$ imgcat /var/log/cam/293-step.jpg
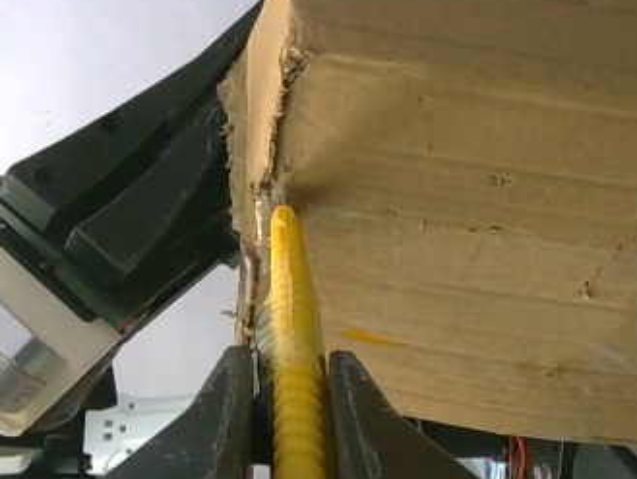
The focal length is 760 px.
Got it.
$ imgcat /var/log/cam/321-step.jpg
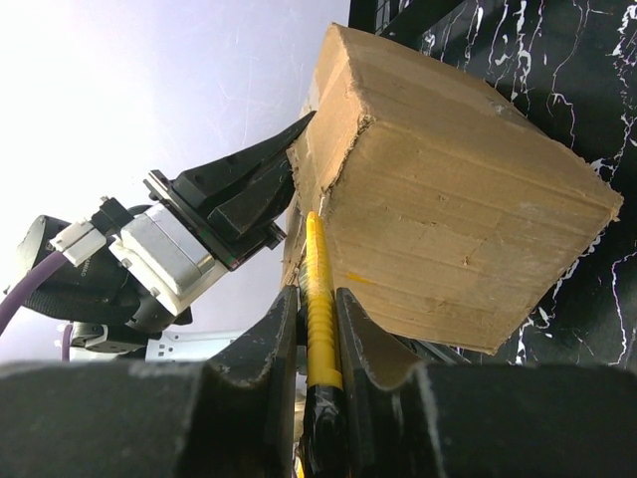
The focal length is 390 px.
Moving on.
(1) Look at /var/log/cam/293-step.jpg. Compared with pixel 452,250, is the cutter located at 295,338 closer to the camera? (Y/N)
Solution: Y
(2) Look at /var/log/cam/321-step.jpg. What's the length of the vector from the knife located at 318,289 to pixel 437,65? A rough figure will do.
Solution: Estimated: 300 mm.
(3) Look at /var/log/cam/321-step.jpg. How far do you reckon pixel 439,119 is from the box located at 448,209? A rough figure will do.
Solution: About 53 mm apart.
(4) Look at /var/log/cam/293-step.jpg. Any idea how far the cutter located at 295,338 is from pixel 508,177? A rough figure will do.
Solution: Around 89 mm, point to point.
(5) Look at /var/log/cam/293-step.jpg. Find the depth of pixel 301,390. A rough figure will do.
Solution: Approximately 122 mm.
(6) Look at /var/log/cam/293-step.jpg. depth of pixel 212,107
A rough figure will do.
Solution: Roughly 276 mm from the viewpoint.
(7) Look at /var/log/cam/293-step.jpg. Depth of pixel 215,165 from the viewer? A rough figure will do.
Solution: Maybe 273 mm.
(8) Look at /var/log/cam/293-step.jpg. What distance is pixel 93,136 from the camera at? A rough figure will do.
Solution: Estimated at 264 mm.
